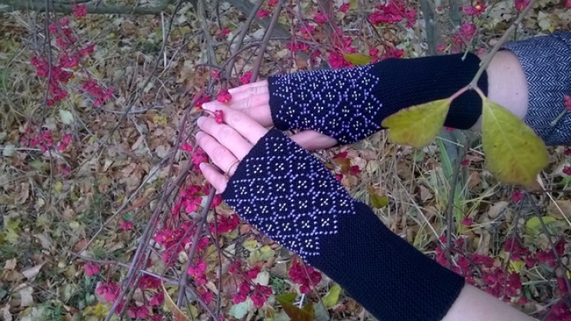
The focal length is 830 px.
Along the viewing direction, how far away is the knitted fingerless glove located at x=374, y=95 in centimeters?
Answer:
About 92.4 centimetres.
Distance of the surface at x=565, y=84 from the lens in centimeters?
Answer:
About 93.8 centimetres.
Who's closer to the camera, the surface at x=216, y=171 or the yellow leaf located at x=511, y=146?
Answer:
The yellow leaf located at x=511, y=146.
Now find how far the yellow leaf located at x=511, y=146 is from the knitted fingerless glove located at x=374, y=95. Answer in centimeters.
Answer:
About 35.1 centimetres.
